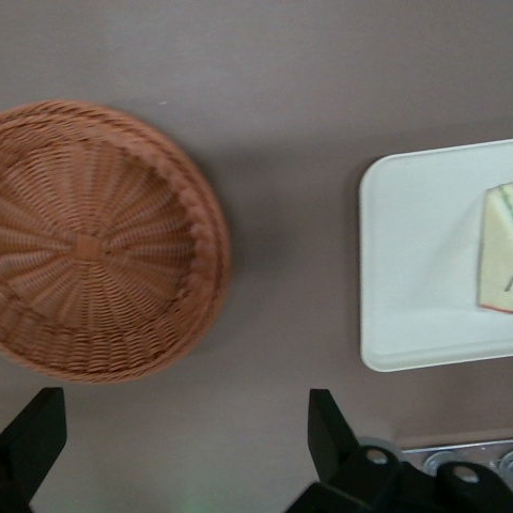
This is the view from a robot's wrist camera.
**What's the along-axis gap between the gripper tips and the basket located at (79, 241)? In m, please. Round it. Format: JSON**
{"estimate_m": 0.29}

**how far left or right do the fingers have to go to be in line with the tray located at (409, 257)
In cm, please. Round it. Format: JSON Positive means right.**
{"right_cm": 23}

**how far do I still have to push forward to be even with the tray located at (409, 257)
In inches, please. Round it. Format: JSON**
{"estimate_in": 12}

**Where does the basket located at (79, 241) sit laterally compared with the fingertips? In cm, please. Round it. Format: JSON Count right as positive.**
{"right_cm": -14}

